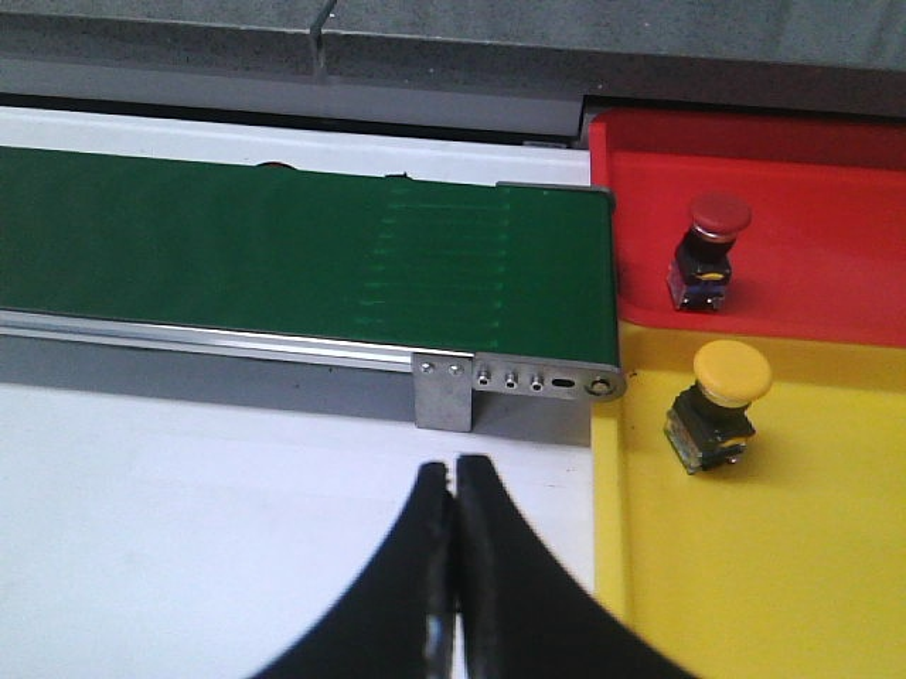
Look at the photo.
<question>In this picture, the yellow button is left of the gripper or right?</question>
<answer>right</answer>
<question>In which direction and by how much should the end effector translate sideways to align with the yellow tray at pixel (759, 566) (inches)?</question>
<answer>right 6.1 in</answer>
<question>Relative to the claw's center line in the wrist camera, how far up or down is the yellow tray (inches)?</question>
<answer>down 6.7 in</answer>
